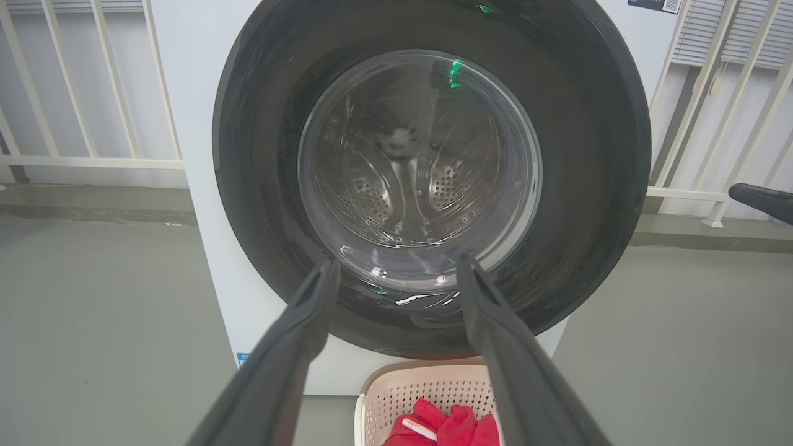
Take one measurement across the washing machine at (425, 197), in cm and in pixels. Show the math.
True span ≈ 52.8 cm
Opposite edges: (192, 197), (643, 197)
Span in pixels = 643 − 192 = 451 px
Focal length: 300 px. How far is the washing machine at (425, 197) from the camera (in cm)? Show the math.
Distance from the camera = focal length × true span / span in pixels = 300 × 52.8 / 451 = 35.1 cm
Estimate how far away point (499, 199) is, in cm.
41.2
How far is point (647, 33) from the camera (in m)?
0.331
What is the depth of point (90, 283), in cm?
83.6
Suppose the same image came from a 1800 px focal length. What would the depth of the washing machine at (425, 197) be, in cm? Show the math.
Distance from the camera = focal length × true span / span in pixels = 1800 × 52.8 / 451 = 210.7 cm
